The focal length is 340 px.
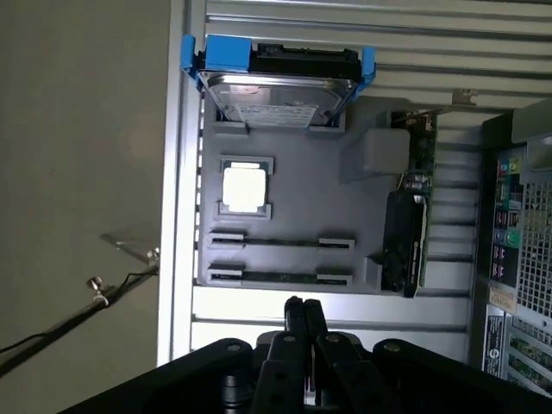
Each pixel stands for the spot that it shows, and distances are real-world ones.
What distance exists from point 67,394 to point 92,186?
2.570ft

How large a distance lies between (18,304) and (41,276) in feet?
0.46

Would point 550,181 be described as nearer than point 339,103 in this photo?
No

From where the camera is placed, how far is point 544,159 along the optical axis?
0.935ft

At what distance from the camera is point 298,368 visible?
0.290 ft

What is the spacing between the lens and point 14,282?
1.24 meters

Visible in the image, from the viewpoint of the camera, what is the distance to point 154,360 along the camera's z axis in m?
1.24

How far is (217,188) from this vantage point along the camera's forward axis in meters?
0.35

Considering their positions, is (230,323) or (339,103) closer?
(339,103)

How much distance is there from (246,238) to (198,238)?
5.0 centimetres

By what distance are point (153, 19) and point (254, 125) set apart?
3.718 ft

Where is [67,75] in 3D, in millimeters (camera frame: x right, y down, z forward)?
(-752, -490, 1215)

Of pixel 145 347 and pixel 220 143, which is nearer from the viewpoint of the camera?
pixel 220 143

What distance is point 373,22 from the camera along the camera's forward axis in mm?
357

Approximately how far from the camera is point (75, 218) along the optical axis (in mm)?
1219

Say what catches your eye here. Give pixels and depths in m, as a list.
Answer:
- upright green expansion card [414, 208]: 0.284 m
- grey parts tray [319, 198]: 0.352 m
- square silver processor [244, 188]: 0.340 m

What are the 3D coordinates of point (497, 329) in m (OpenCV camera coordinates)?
(0.232, 0.124, 0.352)

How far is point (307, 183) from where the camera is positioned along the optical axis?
1.155ft
